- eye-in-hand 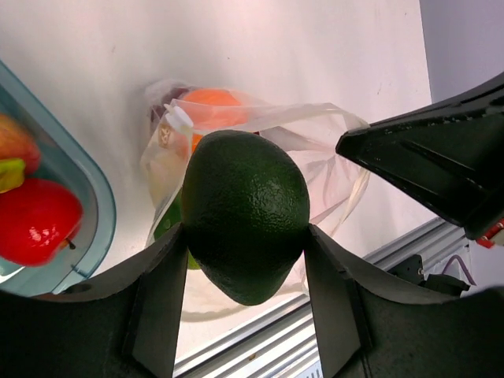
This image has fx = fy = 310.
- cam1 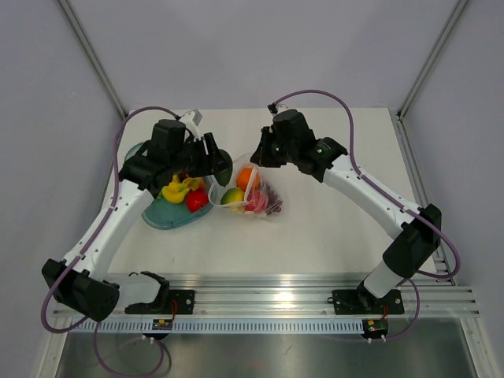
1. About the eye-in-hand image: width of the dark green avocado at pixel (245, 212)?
Just about 2.1 in.
